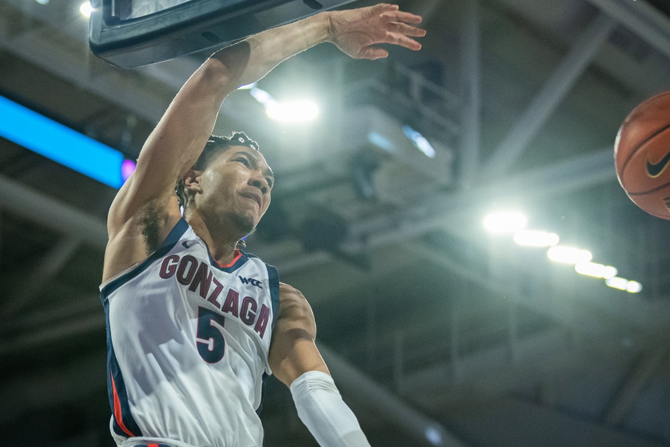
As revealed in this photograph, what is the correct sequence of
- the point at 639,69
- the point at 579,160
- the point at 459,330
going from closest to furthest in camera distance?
the point at 579,160 → the point at 639,69 → the point at 459,330

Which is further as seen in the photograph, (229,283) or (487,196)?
(487,196)

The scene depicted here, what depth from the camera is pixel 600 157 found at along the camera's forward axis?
9394mm

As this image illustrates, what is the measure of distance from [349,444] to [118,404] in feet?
1.86

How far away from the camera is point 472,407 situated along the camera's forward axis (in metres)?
14.5

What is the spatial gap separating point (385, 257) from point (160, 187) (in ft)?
33.9

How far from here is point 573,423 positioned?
13998 millimetres

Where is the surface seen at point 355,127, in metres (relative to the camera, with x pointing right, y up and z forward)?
(0.18, 0.83, 9.52)

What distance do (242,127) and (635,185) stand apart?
15.1ft

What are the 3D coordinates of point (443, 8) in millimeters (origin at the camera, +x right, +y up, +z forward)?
(1135, 2254, 11622)

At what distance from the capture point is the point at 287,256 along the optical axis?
39.3ft

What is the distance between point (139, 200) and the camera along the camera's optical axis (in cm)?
273

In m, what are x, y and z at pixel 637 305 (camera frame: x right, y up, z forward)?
(3.67, -0.99, 13.33)

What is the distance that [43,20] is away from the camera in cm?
839

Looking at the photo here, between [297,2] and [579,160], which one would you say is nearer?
[297,2]

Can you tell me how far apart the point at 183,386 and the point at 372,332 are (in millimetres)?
11637

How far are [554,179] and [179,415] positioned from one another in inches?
292

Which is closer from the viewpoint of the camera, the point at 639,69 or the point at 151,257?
the point at 151,257

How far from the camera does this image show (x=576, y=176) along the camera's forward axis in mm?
9504

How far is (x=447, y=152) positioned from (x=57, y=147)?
357 cm

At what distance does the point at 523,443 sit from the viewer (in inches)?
564

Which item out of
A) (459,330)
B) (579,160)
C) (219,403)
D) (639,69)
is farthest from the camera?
(459,330)

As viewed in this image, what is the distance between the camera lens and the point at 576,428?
1400cm
